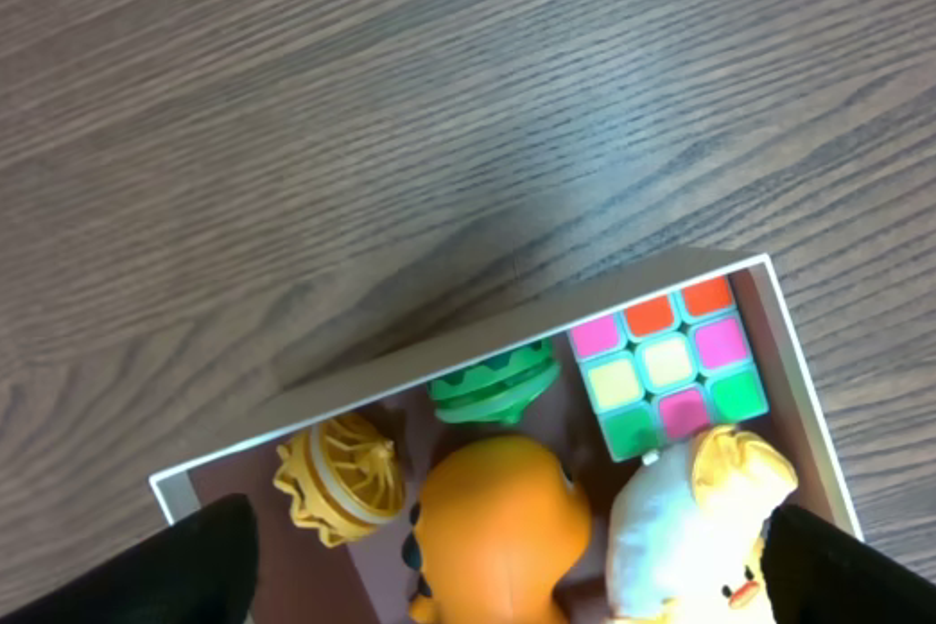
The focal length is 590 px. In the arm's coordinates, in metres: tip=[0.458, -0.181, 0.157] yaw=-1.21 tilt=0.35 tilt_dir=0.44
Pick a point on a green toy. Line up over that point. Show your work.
Green toy: pixel (486, 393)
Where the gripper would land: (520, 379)
Offset right in the picture ≈ -0.012 m
Offset up in the picture ≈ -0.005 m
Picture right, in the arm's axes = (cos(yaw), sin(yaw)) = (cos(-1.21), sin(-1.21)) = (0.353, -0.936)
Picture up, in the arm's axes = (-sin(yaw), cos(yaw)) = (0.936, 0.353)
Move = offset right × picture right + offset up × picture up = -0.012 × (0.353, -0.936) + (-0.005) × (0.936, 0.353) = (-0.009, 0.009) m
New position = tip + move = (0.458, -0.181) + (-0.009, 0.009) = (0.449, -0.172) m
Length of the move = √((-0.009)² + 0.009²) = 0.013 m
Already lined up (within 0.02 m)? 0.013 < 0.02, so yes
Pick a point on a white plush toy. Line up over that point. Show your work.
White plush toy: pixel (694, 504)
Where the gripper would land: (520, 379)
Offset right in the picture ≈ 0.056 m
Offset up in the picture ≈ -0.034 m
Picture right, in the arm's axes = (cos(yaw), sin(yaw)) = (cos(-1.21), sin(-1.21)) = (0.353, -0.936)
Picture up, in the arm's axes = (-sin(yaw), cos(yaw)) = (0.936, 0.353)
Move = offset right × picture right + offset up × picture up = 0.056 × (0.353, -0.936) + (-0.034) × (0.936, 0.353) = (-0.012, -0.064) m
New position = tip + move = (0.458, -0.181) + (-0.012, -0.064) = (0.446, -0.245) m
Length of the move = √((-0.012)² + (-0.064)²) = 0.065 m
Already lined up (within 0.02 m)? 0.065 ≥ 0.02, so no
